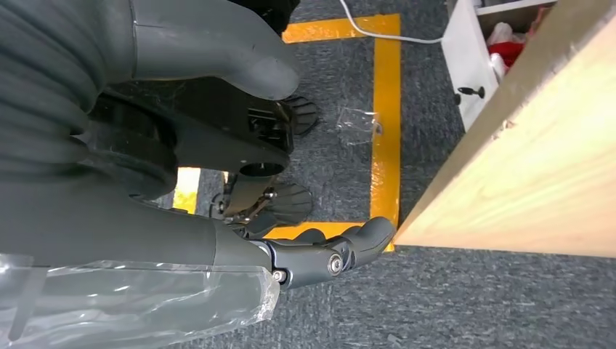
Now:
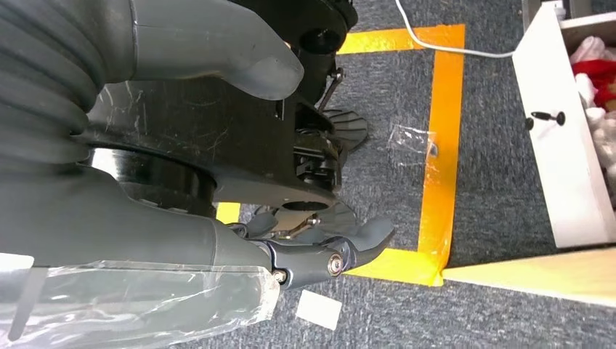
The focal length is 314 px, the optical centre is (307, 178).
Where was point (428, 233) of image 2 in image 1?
[378, 204]
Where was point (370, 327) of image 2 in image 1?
[332, 297]
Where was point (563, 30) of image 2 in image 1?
[479, 16]
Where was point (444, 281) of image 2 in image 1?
[394, 247]
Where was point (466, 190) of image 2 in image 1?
[409, 163]
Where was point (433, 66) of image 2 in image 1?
[373, 52]
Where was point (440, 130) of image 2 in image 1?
[383, 110]
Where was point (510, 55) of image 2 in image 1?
[439, 41]
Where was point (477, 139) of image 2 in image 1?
[416, 117]
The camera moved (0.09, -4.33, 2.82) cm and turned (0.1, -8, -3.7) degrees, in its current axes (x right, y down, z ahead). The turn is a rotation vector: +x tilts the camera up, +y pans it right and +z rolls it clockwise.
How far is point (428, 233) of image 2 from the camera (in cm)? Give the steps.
In image 1: (378, 204)
Lens distortion: small
With the camera's turn undone = (378, 204) rotated by (-0.1, 8, 3.7) degrees = (424, 212)
Shift in y = 212 − 233 = -21 px
Pixels from centre = 212 − 178 = 34 px
Depth = (focal length × move down − pixels from centre × move ahead) / shift = (314 × (-4.33) − 34 × 2.82) / (-21) = (-1359.62 − 95.88) / (-21) = -1455.5 / (-21) = 69.3 cm
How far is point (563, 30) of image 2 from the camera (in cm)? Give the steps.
In image 1: (479, 16)
Lens distortion: small
With the camera's turn undone = (479, 16) rotated by (-0.1, 8, 3.7) degrees = (553, 15)
Shift in y = 15 − 30 = -15 px
Pixels from centre = 15 − 178 = -163 px
Depth = (focal length × move down − pixels from centre × move ahead) / shift = (314 × (-4.33) − (-163) × 2.82) / (-15) = (-1359.62 − (-459.66)) / (-15) = -899.96 / (-15) = 60.0 cm
